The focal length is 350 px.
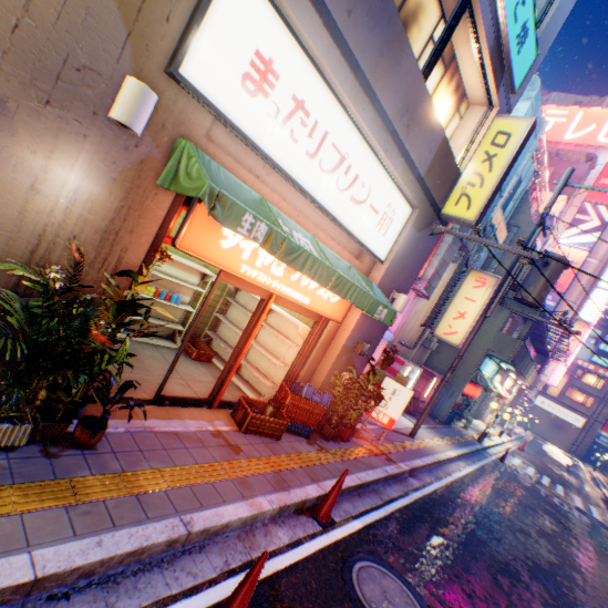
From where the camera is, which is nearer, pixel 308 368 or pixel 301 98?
pixel 301 98

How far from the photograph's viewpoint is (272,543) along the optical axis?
14.1 ft

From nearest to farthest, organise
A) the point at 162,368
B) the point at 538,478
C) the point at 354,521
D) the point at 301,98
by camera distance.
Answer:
the point at 301,98 → the point at 354,521 → the point at 162,368 → the point at 538,478

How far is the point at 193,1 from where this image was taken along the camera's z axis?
3611mm

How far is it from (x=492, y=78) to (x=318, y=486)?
8.70 m

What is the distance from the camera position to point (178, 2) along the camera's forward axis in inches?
139

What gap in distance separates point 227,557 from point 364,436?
6222 millimetres

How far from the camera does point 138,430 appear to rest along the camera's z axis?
4657 millimetres

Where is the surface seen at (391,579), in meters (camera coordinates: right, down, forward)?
(1.20, 3.82, 4.85)

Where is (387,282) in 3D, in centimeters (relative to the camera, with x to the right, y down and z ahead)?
(187, -47, 816)

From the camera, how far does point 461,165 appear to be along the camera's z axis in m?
8.47

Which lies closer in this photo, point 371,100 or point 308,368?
point 371,100

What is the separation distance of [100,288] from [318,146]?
3.57 metres

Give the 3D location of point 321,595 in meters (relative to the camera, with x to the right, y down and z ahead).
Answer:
(0.19, 3.31, 3.95)

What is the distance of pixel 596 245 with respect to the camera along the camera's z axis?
34.8 meters

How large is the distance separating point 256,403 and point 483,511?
7250 millimetres

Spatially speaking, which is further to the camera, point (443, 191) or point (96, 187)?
point (443, 191)

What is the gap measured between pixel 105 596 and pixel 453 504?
8.47 meters

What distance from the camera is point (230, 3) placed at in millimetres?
3708

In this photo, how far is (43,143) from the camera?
10.6 feet

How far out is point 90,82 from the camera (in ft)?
10.8

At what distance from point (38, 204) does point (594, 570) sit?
14.6m

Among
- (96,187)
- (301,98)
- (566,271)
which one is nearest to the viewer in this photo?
(96,187)
